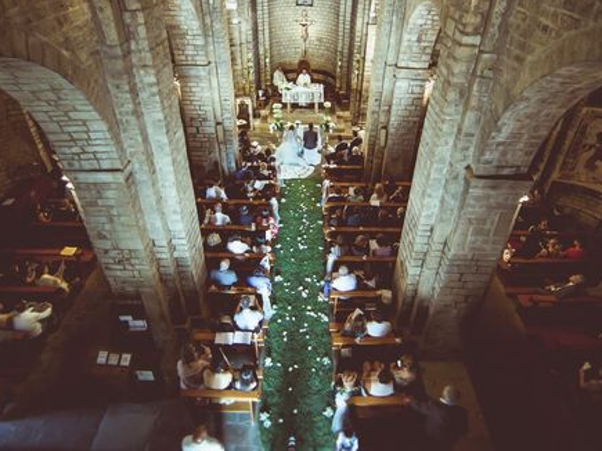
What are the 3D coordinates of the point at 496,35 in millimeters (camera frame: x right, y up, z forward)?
(2121, 2070, 4319)

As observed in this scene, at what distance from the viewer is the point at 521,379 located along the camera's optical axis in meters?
6.53

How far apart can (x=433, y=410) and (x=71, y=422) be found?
474 centimetres

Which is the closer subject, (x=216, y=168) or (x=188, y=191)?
(x=188, y=191)

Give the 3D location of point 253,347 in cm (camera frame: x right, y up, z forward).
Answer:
(-72, -185, 665)

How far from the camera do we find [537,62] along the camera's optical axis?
3.64 m

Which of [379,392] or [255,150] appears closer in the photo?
[379,392]

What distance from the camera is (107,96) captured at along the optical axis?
188 inches

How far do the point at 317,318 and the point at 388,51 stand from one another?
5.93m

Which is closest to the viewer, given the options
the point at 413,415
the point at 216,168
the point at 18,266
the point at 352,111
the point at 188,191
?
the point at 413,415

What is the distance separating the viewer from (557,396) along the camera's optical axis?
619cm

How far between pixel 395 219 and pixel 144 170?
523cm

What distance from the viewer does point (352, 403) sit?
562cm

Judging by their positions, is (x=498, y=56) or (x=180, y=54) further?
(x=180, y=54)

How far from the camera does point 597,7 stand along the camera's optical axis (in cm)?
293

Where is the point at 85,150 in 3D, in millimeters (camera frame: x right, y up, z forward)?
(-2527, 898, 4869)

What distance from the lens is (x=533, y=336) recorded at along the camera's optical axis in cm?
657

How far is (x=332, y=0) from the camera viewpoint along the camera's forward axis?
1498cm

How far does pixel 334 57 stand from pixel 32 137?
11.0m

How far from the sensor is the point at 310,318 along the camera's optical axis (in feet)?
24.2

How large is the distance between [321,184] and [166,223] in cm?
541

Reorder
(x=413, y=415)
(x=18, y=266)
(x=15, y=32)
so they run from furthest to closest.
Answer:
(x=18, y=266) → (x=413, y=415) → (x=15, y=32)

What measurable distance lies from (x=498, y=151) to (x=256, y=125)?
10859 mm
